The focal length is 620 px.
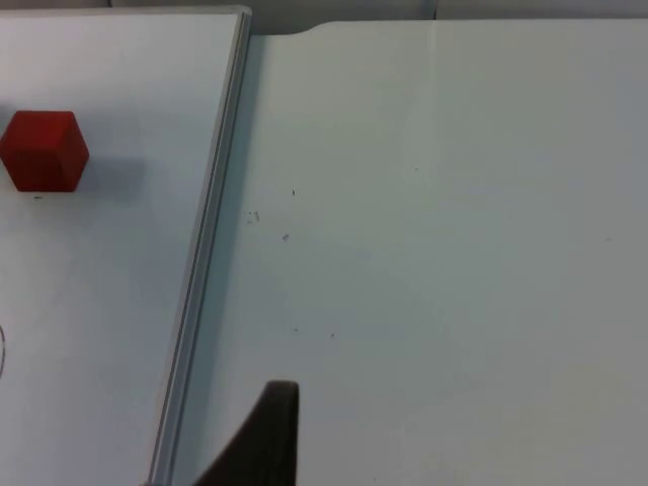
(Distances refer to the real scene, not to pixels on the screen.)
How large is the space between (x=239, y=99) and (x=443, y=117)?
0.683ft

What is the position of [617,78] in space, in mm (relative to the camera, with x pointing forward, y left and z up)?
(640, -302, 188)

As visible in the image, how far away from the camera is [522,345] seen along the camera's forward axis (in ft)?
1.439

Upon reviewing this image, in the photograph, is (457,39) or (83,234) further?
(457,39)

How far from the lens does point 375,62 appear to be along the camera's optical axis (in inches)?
26.50

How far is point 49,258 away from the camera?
1.622 feet

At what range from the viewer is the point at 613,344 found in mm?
437

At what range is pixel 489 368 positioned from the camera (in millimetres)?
428

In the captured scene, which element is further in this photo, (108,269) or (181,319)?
(108,269)

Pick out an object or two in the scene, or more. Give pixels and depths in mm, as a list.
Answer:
- white counter (455, 252): 496 mm

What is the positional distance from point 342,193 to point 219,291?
5.67 inches

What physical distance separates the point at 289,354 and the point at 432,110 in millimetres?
309

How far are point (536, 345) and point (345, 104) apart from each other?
12.43 inches

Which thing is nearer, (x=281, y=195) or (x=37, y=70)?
(x=281, y=195)

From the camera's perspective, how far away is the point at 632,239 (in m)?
0.499

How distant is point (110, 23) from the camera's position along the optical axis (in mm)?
723

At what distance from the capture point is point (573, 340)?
1.443 ft

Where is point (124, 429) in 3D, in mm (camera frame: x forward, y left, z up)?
(401, 128, -109)
